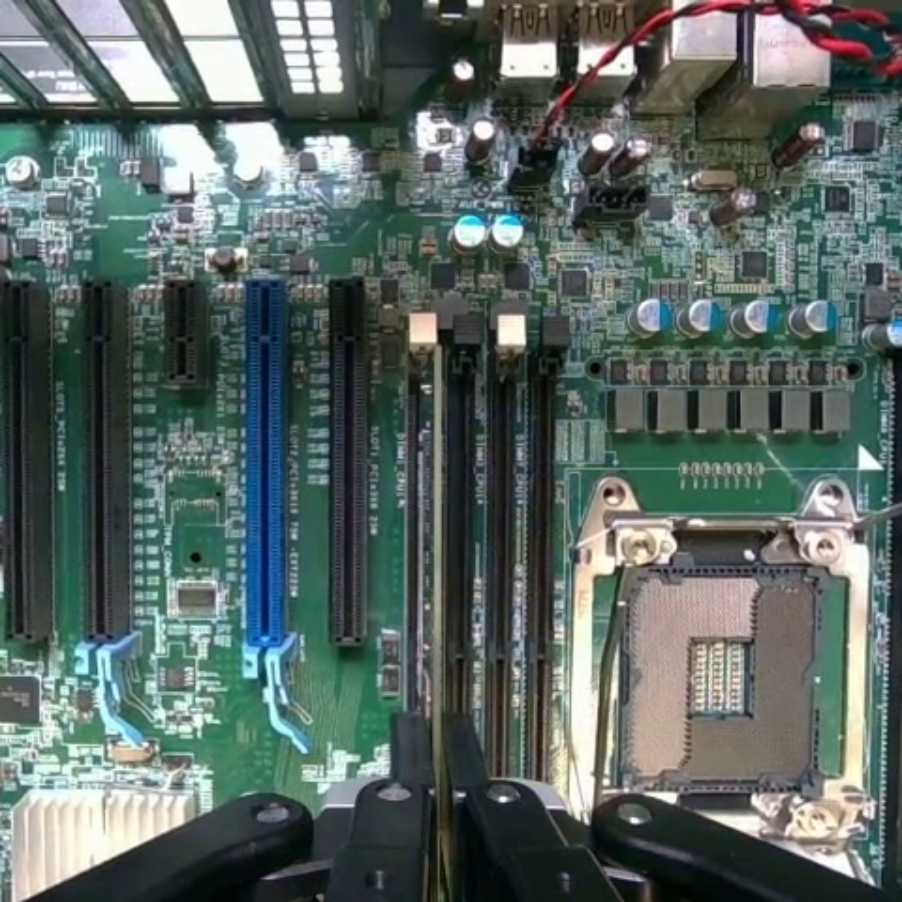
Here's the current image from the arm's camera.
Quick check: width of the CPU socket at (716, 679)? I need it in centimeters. I'd say 5.0cm.
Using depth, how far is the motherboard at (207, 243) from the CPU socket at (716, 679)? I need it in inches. Straight line: 6.8in.
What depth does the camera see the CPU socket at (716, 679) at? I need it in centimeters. 18.9cm.
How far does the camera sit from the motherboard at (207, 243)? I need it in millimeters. Estimated at 190mm.
